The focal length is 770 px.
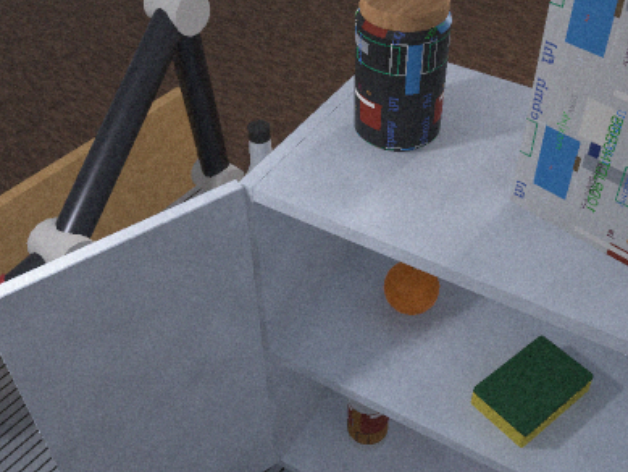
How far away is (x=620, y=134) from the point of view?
53.9 cm

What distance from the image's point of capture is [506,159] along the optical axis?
696 millimetres

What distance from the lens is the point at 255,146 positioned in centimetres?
103.2

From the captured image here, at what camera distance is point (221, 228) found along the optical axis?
27.18 inches

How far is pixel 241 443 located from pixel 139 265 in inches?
13.73

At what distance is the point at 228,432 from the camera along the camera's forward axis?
0.888 metres

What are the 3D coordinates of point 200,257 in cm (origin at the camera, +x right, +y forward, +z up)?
(-10.1, 69.6, -2.0)

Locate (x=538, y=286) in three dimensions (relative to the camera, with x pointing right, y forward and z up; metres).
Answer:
(0.172, 0.583, -0.039)

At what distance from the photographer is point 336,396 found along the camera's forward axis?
3.467ft

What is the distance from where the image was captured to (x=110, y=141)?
92.8cm

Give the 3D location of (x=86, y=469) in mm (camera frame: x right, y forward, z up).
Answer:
(-223, 771, -230)

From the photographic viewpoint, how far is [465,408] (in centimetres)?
77.2

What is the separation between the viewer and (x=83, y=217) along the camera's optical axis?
91.2 cm
